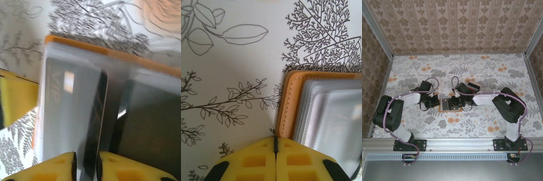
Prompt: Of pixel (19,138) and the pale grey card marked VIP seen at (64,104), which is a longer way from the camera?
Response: Pixel (19,138).

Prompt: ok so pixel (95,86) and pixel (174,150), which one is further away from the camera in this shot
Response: Pixel (95,86).

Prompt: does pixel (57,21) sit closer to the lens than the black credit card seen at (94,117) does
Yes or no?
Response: No.

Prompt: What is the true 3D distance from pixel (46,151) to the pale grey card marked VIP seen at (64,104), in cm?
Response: 4.8 centimetres.

